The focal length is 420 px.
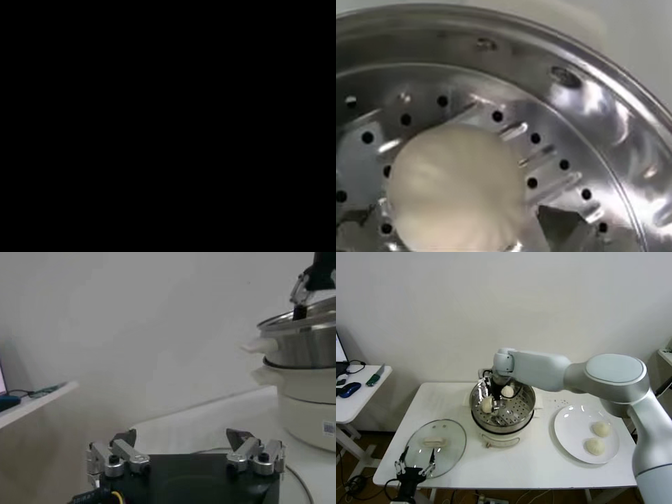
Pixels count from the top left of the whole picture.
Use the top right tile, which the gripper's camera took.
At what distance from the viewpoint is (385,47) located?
0.23 m

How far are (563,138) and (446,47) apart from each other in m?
0.09

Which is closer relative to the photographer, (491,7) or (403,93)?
(403,93)

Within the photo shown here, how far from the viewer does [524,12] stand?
43.8cm

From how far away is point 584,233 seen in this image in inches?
7.22

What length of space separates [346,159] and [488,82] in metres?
0.10

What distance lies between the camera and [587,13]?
0.46 m

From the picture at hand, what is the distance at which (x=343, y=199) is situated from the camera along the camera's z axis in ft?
0.79

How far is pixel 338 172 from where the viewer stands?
23.8 cm

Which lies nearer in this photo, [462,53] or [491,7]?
[462,53]

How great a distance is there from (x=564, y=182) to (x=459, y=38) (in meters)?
0.11

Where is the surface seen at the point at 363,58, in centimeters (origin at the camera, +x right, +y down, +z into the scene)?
(-8.2, -3.9, 23.1)

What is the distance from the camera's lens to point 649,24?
48.5 centimetres

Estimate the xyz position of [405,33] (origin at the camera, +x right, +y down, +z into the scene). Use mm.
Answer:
(-55, -52, 228)

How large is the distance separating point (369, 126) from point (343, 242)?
0.336ft

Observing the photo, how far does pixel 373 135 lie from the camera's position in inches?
9.70
